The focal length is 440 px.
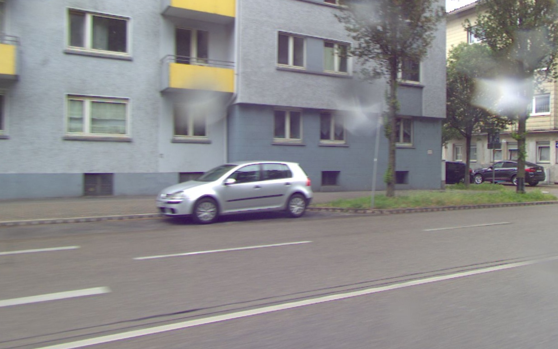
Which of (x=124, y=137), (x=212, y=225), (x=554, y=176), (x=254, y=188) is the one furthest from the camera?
(x=554, y=176)

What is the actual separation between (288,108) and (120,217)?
8202mm

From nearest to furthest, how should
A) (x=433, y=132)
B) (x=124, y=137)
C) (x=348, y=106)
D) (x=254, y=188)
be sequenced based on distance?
(x=254, y=188), (x=124, y=137), (x=348, y=106), (x=433, y=132)

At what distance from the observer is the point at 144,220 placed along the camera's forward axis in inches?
439

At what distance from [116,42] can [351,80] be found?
10600mm

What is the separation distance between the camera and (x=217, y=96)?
16.9 m

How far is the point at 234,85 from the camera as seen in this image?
1593 cm

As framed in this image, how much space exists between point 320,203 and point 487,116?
13.4 meters

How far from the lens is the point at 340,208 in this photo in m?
13.4

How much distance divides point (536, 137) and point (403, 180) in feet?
50.7

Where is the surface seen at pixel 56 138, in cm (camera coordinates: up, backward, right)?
(114, -1431, -714)

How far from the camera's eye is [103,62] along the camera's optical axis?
48.8 ft

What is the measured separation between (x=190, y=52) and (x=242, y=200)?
7665mm

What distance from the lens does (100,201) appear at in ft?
43.3

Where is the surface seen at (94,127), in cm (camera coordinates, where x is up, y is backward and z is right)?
(155, -1506, -624)

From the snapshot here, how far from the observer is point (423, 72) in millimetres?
20221

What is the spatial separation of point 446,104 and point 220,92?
483 inches

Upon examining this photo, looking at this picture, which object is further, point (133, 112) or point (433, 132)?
point (433, 132)

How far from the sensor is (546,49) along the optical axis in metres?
16.7

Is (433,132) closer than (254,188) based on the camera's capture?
No

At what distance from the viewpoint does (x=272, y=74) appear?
16.5 m

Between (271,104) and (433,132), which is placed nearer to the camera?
(271,104)

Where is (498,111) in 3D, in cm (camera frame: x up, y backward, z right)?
(305, -2221, 1114)
